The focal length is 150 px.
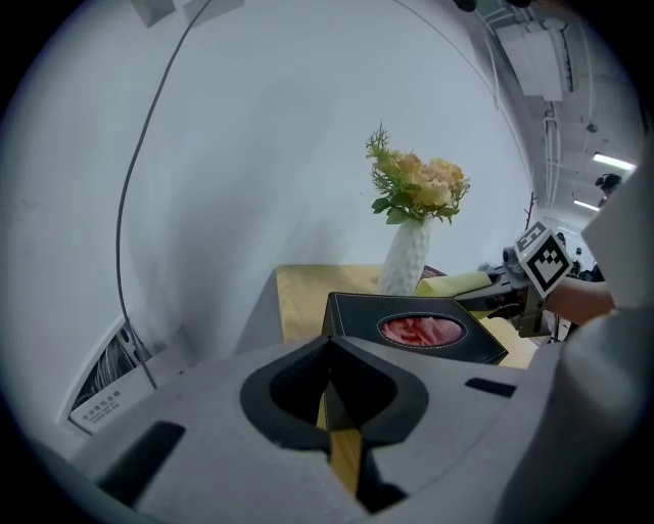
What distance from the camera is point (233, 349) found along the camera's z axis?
1.599 ft

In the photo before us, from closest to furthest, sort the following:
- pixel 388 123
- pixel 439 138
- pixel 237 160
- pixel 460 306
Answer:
pixel 460 306 < pixel 237 160 < pixel 388 123 < pixel 439 138

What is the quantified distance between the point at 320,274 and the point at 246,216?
0.805 ft

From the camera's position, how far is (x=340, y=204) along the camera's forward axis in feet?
1.386

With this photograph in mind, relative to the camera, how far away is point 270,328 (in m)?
0.496

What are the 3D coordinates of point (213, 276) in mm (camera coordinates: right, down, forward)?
(-324, 44, 380)

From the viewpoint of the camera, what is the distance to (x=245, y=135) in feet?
0.937

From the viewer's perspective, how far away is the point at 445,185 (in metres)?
0.184

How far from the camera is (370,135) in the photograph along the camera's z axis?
0.372 metres

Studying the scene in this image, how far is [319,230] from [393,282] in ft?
0.837

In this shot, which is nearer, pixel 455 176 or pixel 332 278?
pixel 455 176

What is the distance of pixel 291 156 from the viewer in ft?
1.115

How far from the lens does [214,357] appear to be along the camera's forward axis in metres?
0.474

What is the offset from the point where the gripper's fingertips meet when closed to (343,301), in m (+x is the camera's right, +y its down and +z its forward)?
(0.011, -0.009, 0.056)

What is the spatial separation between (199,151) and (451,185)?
52.7 cm

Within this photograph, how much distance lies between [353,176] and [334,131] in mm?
135

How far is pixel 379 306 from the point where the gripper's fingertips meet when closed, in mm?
77

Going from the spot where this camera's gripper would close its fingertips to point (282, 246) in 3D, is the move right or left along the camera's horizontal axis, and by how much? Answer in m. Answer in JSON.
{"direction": "left", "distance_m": 0.130}

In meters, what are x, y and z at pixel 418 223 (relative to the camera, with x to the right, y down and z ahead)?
(0.144, -0.060, 0.219)

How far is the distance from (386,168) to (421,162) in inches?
2.34

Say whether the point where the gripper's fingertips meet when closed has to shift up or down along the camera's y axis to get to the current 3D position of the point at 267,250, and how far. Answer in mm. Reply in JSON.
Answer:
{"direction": "up", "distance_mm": 84}

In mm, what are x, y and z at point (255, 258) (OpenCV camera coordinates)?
(-196, -9, 404)

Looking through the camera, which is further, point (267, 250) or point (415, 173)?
point (267, 250)

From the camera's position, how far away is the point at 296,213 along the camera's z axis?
15.61 inches

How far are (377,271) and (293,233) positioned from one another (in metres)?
0.285

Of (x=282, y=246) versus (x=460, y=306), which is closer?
(x=460, y=306)

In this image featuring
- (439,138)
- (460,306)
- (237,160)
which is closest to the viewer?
(460,306)
